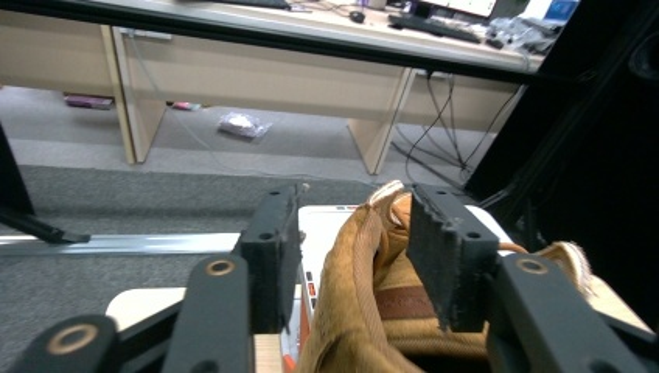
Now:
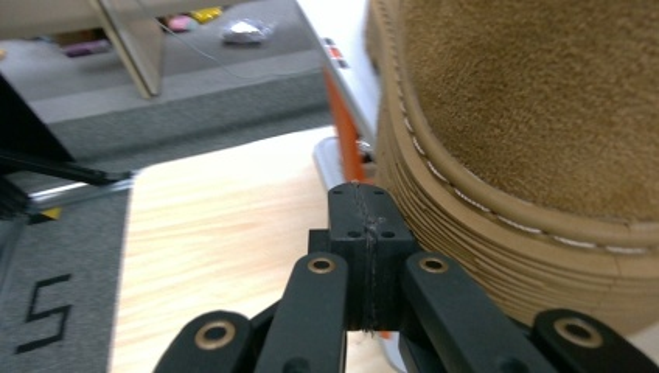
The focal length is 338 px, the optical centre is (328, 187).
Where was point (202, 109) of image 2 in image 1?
[181, 188]
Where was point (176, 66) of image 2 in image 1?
[168, 139]
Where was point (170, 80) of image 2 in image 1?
[158, 151]
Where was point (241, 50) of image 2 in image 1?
[233, 140]
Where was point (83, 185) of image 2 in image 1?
[33, 239]
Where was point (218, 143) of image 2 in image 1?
[186, 226]
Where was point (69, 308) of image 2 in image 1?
out of view
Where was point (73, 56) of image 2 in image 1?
[73, 106]
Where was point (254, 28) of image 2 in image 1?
[250, 124]
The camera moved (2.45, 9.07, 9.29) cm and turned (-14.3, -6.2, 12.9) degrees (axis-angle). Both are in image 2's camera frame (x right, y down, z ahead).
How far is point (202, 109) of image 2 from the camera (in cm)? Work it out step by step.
In image 1: (181, 188)
Lens distortion: small
Corrected for the turn = (181, 188) rotated by (14.3, 6.2, -12.9) degrees = (215, 133)
Disparity in y = 133 - 109 = 24 px
Pixels from centre = 133 - 187 = -54 px
Depth = (focal length * move down - pixels from centre * move ahead) / disparity = (338 * 9.07 - (-54) * 9.29) / 24 = (3065.66 - (-501.66)) / 24 = 3567.32 / 24 = 148.6 cm
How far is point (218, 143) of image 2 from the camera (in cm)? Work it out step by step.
In image 1: (186, 226)
Lens distortion: small
Corrected for the turn = (186, 226) rotated by (14.3, 6.2, -12.9) degrees = (230, 167)
Disparity in y = 167 - 143 = 24 px
Pixels from centre = 167 - 187 = -20 px
Depth = (focal length * move down - pixels from centre * move ahead) / disparity = (338 * 9.07 - (-20) * 9.29) / 24 = (3065.66 - (-185.8)) / 24 = 3251.46 / 24 = 135.5 cm
